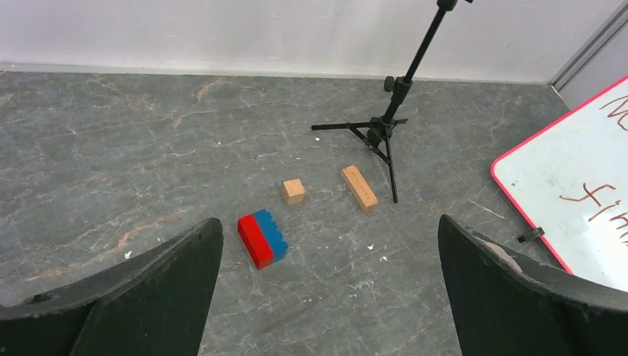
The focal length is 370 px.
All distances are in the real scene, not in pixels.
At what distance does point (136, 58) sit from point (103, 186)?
242 mm

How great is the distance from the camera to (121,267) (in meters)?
0.096

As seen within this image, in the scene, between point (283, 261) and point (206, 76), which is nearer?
point (283, 261)

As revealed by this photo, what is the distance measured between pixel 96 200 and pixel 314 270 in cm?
29.7

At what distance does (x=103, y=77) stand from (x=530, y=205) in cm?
72.2

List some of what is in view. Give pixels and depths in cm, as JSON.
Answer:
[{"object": "red-and-blue brick", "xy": [262, 238], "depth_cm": 47.7}, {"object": "small wooden cube", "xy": [293, 191], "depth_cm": 53.1}, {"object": "wooden bar", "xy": [359, 186], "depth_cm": 57.1}]

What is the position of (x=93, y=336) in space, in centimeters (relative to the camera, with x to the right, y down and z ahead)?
(-4.0, 2.9, 6.9)

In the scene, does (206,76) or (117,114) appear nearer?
(117,114)

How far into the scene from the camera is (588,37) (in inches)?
31.52

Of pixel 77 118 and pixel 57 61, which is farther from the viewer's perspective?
pixel 57 61

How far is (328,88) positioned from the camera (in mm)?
701

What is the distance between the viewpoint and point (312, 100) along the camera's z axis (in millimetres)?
675

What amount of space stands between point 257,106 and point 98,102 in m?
0.238

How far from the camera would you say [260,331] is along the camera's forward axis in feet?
1.451

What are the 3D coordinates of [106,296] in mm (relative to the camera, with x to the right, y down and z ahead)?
(-41, 24, 76)

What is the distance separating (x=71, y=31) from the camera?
0.577m

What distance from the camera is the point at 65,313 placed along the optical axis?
63 millimetres

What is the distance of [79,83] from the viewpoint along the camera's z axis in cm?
59.4
